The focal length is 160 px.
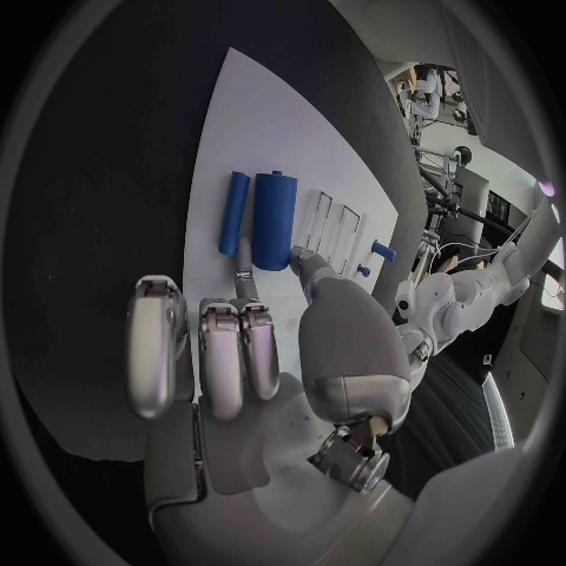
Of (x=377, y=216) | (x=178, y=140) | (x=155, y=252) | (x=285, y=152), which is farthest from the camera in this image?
(x=377, y=216)

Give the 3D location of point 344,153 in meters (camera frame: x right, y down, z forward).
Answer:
(0.079, -0.124, 0.157)

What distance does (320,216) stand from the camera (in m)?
0.157

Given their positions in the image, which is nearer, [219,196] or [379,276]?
[219,196]

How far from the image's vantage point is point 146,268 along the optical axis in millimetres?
102

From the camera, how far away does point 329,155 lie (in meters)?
0.148

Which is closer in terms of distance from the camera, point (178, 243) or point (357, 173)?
point (178, 243)

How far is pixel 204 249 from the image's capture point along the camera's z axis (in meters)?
0.121

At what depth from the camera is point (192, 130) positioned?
0.277 ft

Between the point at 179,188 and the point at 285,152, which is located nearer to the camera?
the point at 179,188

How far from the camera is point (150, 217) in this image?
0.302 feet

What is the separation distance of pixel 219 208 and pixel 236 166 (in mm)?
30

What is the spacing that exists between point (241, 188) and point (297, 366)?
0.247m

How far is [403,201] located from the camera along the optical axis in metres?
0.299

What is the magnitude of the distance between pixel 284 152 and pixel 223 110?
60mm

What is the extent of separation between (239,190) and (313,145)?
8.9 cm

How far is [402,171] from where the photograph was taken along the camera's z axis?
0.255 metres

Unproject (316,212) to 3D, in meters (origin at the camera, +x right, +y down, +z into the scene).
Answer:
(0.038, -0.057, 0.153)

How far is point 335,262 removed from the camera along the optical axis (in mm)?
184

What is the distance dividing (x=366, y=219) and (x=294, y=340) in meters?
0.186

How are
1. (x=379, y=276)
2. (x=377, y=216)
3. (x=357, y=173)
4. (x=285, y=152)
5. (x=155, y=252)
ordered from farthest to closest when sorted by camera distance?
(x=379, y=276) > (x=377, y=216) > (x=357, y=173) > (x=285, y=152) > (x=155, y=252)

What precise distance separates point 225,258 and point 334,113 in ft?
0.572

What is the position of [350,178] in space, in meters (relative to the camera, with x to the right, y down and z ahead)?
(0.093, -0.108, 0.176)
